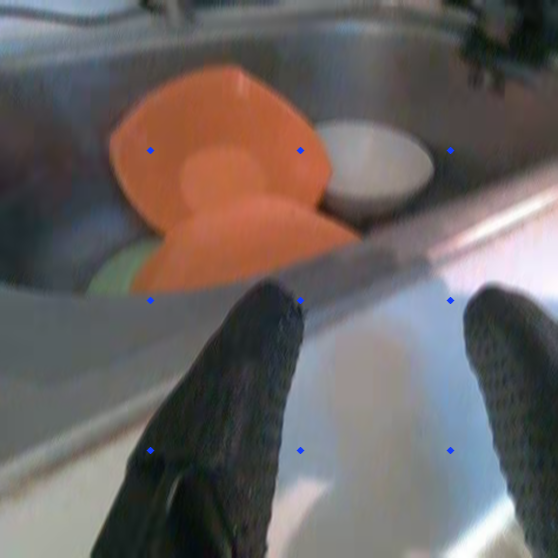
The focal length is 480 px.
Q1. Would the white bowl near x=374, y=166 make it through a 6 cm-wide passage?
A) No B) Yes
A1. A

